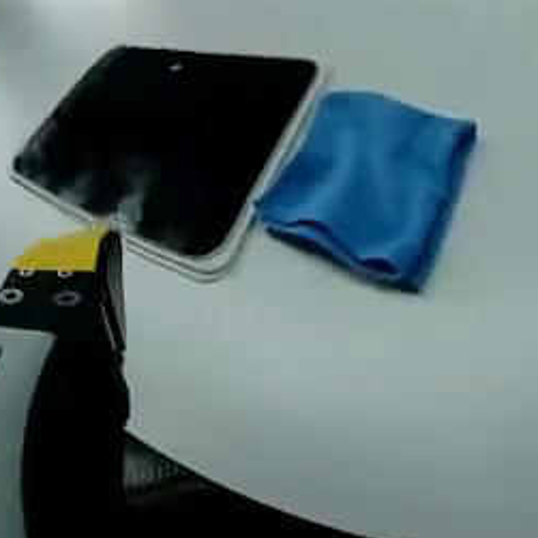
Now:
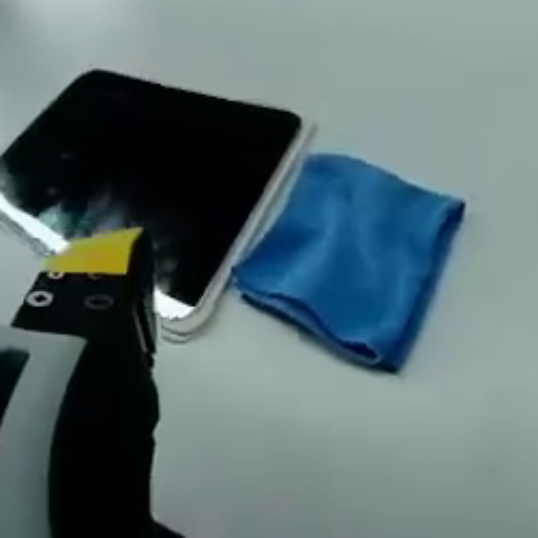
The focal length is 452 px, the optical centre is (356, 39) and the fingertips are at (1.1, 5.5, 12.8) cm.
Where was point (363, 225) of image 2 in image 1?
[378, 150]
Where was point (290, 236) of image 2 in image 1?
[310, 167]
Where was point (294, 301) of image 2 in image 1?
[316, 224]
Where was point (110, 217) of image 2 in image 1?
[139, 176]
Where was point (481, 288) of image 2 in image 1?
[498, 206]
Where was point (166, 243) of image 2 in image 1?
[185, 197]
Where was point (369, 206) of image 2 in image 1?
[384, 133]
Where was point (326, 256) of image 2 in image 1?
[344, 181]
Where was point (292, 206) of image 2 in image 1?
[310, 141]
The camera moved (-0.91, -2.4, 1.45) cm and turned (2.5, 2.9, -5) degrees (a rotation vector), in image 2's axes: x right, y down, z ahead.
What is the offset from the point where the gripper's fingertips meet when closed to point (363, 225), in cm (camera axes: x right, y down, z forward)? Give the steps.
In image 1: (378, 150)
Lens distortion: too large to triangulate
Estimated depth ~ 20.6 cm
Right of the camera ~ 0.4 cm
Down from the camera ~ 9.0 cm
From the fingertips = (right, down, depth) - fingertips = (0.4, 9.0, 20.6) - (1.1, 5.5, 12.8) = (-0.7, 3.5, 7.8) cm
Would closing now pinch that exact spot? no
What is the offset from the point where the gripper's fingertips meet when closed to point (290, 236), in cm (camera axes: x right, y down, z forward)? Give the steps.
In image 1: (310, 167)
Lens distortion: too large to triangulate
Estimated depth ~ 20.7 cm
Right of the camera ~ -3.3 cm
Down from the camera ~ 9.8 cm
From the fingertips = (right, down, depth) - fingertips = (-3.3, 9.8, 20.7) - (1.1, 5.5, 12.8) = (-4.4, 4.3, 7.9) cm
Would closing now pinch that exact spot? no
